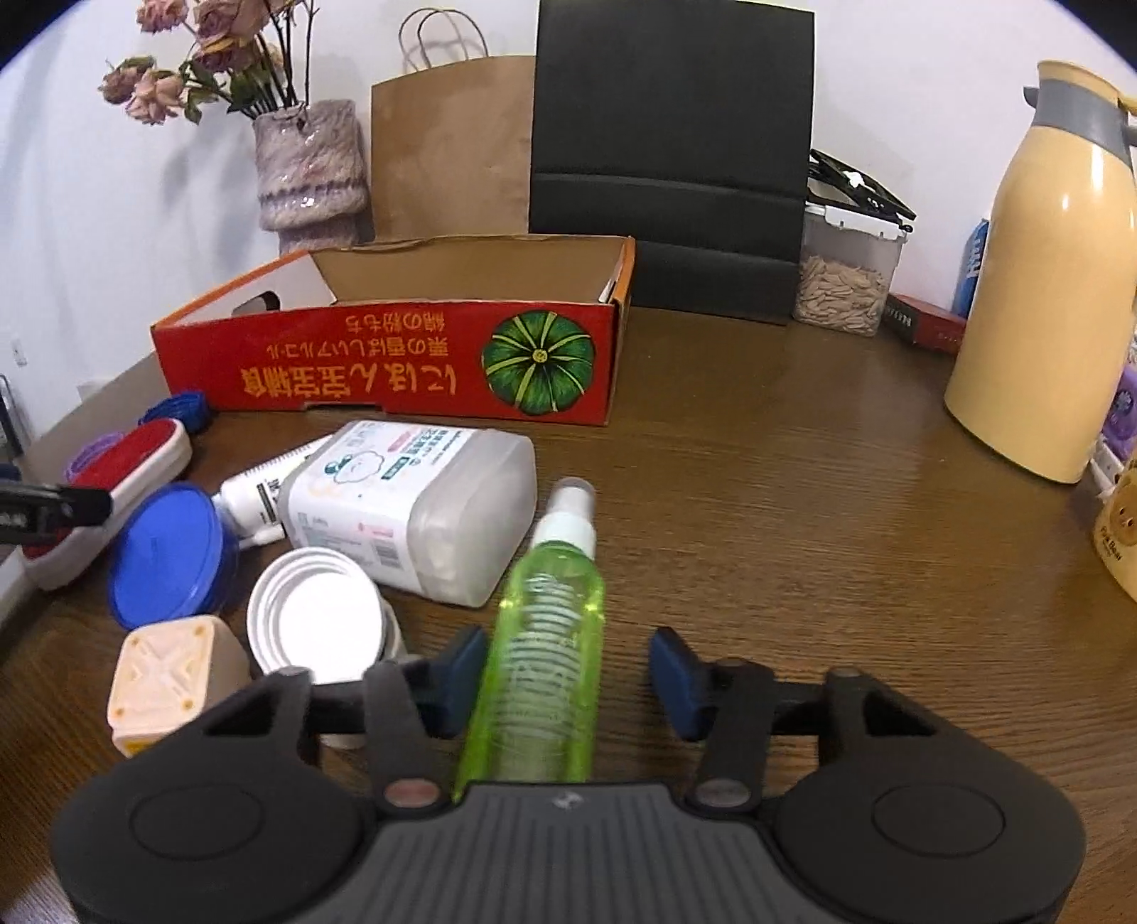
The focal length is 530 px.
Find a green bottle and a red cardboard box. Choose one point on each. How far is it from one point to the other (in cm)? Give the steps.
Green bottle: at (539, 694), depth ≈ 11.0 cm
Red cardboard box: at (511, 328), depth ≈ 25.1 cm
Difference across the image ≈ 13.3 cm
Depth difference = 25.1 − 11.0 = 14.1 cm
Straight-line distance = √(difference across the image² + depth difference²) = √(13.3² + 14.1²) = 19.4 cm
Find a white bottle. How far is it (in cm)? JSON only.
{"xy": [432, 508], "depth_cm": 15.9}
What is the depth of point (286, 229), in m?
0.472
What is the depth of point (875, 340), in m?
0.446
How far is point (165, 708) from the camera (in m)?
0.107
